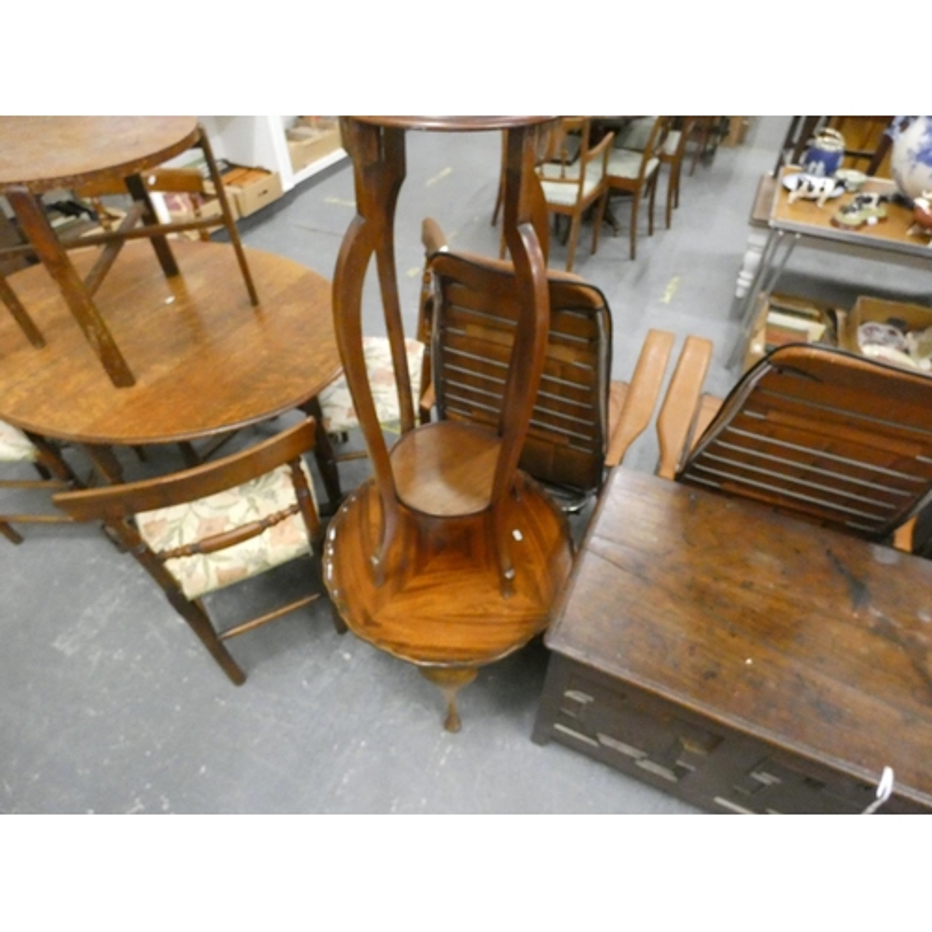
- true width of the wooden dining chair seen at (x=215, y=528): 1.5 ft
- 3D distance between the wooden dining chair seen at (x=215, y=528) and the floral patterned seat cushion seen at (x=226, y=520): 0.1 ft
